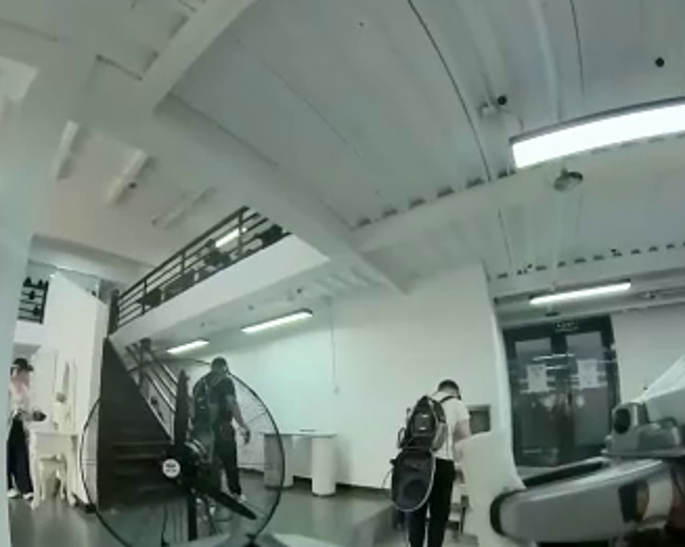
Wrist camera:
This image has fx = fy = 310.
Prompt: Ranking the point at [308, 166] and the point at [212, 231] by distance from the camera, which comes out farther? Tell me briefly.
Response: The point at [212, 231], I'd say.

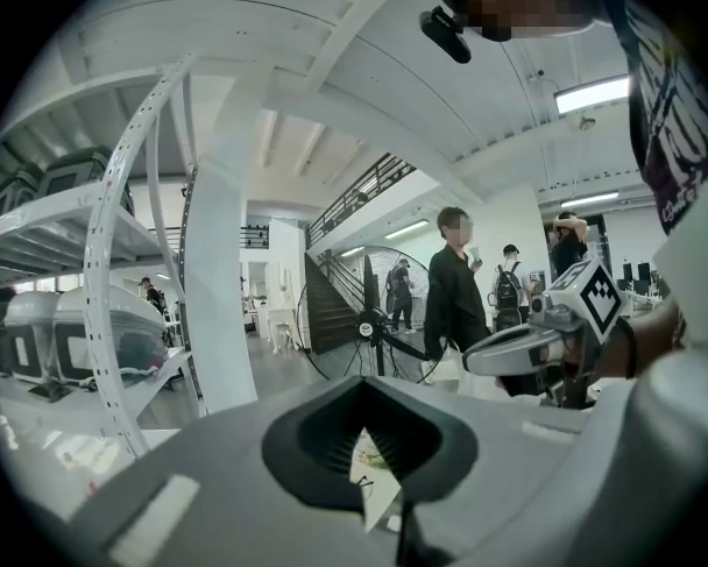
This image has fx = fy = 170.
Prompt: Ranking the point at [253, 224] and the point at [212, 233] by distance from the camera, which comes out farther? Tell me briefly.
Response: The point at [253, 224], I'd say.

